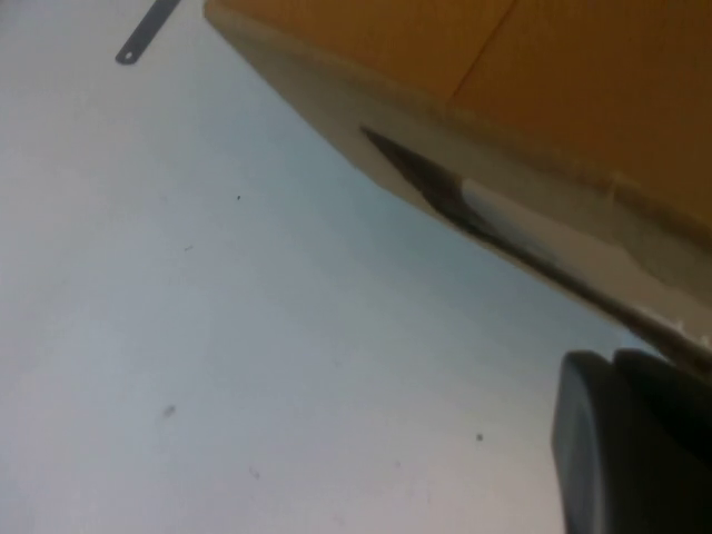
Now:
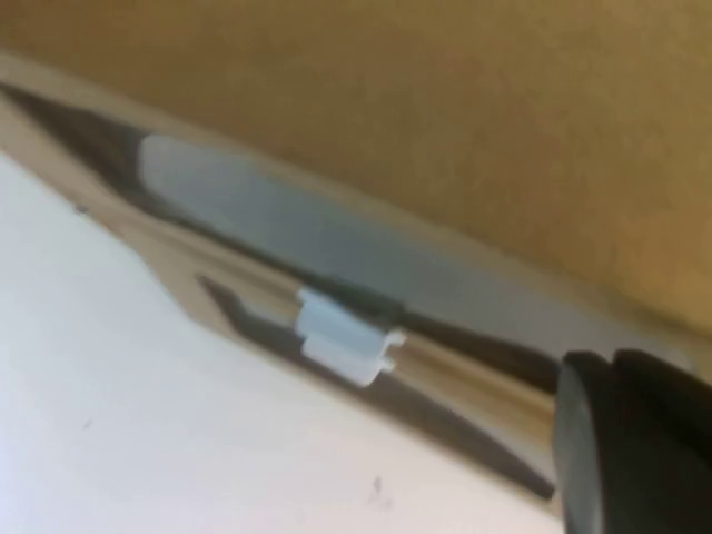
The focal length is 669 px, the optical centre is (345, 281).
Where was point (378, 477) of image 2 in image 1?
out of view
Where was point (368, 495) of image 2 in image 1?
out of view
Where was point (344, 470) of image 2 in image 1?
out of view
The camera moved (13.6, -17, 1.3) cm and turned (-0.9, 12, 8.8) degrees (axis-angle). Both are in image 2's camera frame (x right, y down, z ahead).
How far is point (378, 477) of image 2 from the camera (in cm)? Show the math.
In image 1: out of view, so can't triangulate
Estimated depth ≈ 37.6 cm
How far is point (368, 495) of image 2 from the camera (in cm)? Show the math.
In image 1: out of view, so can't triangulate
Estimated depth ≈ 37.4 cm
